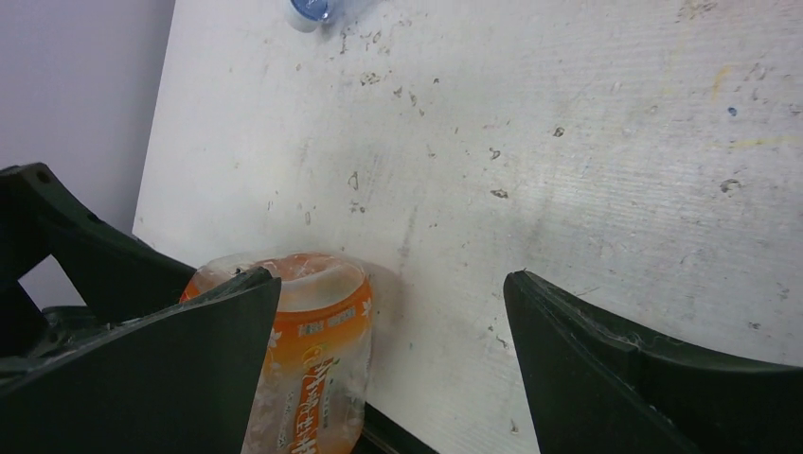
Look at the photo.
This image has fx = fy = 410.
Forward distance along the gripper's pointing direction, fingertips to the white bottle cap in millimeters? 258 mm
With a tolerance of 40 mm, is the gripper pointed at the white bottle cap? (yes/no) no
you're the gripper. is the orange bottle less than 210 mm from your fingertips? (yes/no) yes
